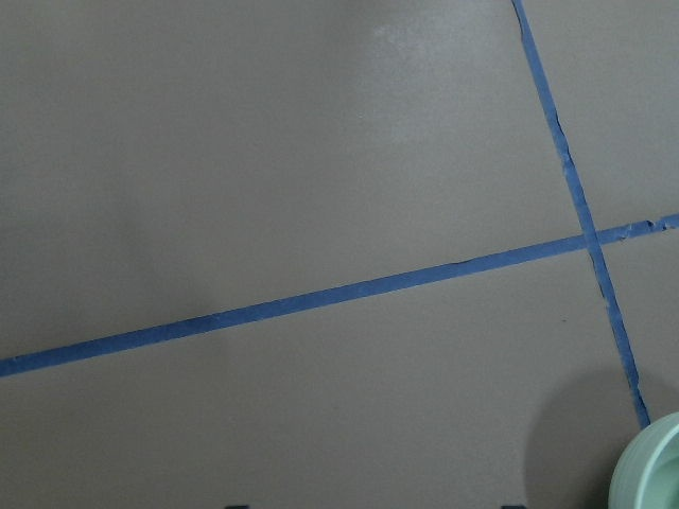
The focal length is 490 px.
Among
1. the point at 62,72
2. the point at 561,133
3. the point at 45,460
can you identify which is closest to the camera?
the point at 45,460

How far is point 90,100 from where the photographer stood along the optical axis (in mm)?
315

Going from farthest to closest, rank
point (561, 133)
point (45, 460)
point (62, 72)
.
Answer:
point (561, 133) > point (62, 72) > point (45, 460)

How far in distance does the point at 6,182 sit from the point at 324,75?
21.2cm

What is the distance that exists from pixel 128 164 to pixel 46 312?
102 millimetres

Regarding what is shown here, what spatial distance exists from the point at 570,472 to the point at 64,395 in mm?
313

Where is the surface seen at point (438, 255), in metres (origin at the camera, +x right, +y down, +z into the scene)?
(0.065, -0.002, 0.328)

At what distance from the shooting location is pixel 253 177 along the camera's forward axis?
12.61 inches

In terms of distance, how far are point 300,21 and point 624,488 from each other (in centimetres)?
35.4

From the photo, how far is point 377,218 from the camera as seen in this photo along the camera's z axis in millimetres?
326

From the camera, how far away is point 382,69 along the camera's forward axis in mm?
344

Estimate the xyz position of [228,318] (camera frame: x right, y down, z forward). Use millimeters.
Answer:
(-69, 38, 304)

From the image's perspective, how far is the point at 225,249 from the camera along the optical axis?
0.310m

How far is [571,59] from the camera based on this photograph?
366 millimetres

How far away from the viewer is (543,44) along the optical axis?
0.365 metres

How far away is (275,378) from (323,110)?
0.178 meters

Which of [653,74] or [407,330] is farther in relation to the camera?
[653,74]

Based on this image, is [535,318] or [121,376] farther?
[535,318]

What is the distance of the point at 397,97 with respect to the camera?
34.2 cm

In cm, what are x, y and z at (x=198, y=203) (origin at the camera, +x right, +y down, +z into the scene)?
(-8.9, -3.4, 31.3)

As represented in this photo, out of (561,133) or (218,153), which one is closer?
(218,153)

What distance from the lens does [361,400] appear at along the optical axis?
306 millimetres

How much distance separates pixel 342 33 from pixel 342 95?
0.154 feet
